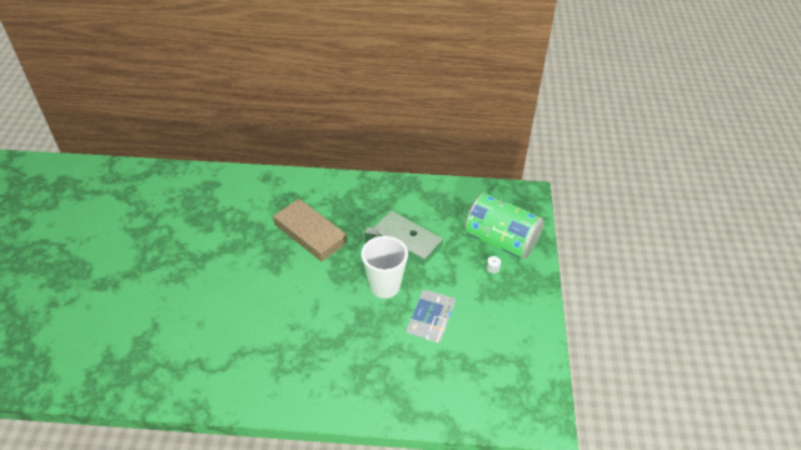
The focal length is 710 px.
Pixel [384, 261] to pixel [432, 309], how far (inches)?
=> 4
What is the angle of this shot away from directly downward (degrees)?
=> 43
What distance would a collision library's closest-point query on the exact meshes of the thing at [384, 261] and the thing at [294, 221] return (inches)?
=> 3
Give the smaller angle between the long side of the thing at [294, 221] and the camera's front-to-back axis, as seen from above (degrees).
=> 47
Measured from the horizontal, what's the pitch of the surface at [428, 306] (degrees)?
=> 0
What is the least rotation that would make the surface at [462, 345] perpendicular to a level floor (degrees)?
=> 90
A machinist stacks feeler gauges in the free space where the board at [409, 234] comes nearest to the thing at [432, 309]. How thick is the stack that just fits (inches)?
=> 2
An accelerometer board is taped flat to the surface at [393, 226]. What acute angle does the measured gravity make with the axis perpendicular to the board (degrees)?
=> 0
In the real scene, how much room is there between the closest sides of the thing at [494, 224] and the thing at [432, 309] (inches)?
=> 5
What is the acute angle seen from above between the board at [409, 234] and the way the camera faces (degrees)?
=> 54
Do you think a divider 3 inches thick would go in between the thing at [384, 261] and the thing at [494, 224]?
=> Yep.
